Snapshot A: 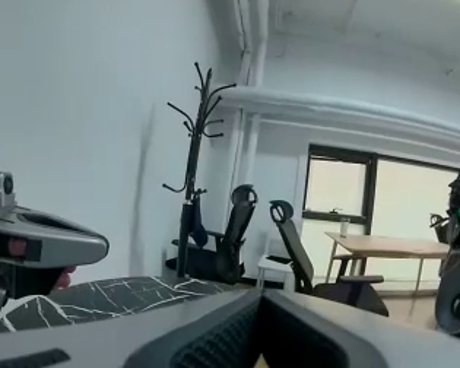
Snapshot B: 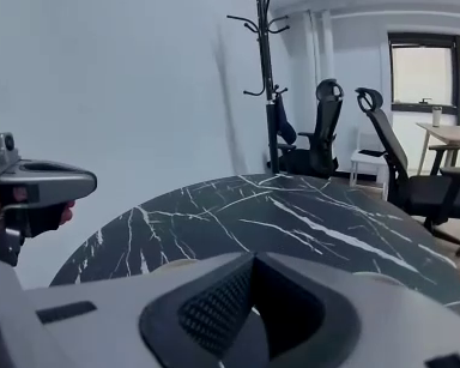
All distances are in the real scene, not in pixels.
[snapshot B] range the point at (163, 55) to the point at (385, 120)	1.4 metres
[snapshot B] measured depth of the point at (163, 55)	0.7 metres
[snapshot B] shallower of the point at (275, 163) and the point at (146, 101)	The point at (146, 101)
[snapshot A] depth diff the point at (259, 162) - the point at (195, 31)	0.8 metres
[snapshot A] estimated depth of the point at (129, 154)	1.2 metres
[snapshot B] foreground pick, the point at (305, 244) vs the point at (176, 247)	The point at (305, 244)
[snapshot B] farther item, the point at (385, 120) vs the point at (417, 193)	The point at (385, 120)
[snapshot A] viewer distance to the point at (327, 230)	2.5 metres
